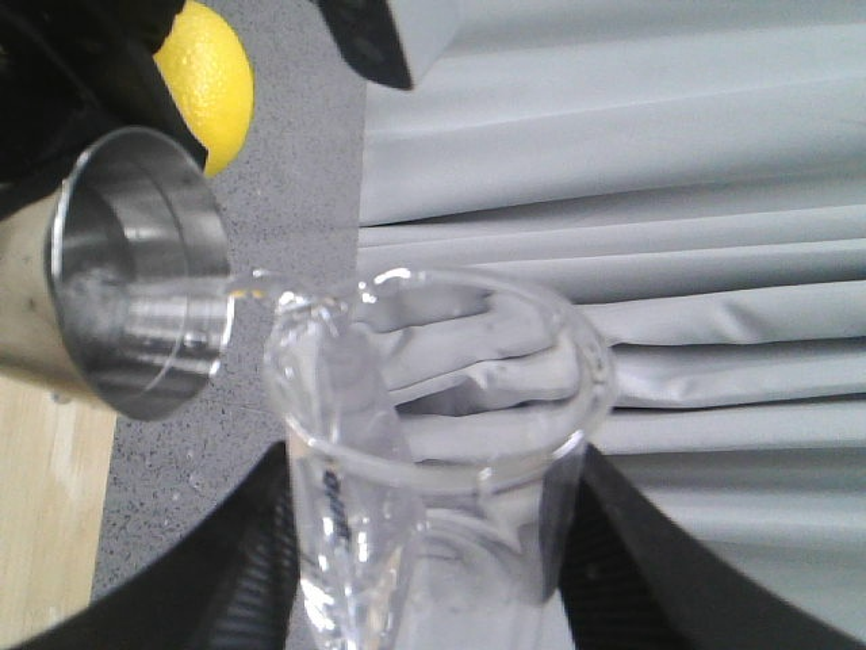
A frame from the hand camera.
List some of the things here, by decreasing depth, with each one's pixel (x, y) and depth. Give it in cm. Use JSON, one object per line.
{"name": "gray curtain", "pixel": [689, 175], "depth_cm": 61.9}
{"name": "light wooden board", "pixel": [54, 458], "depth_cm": 27.4}

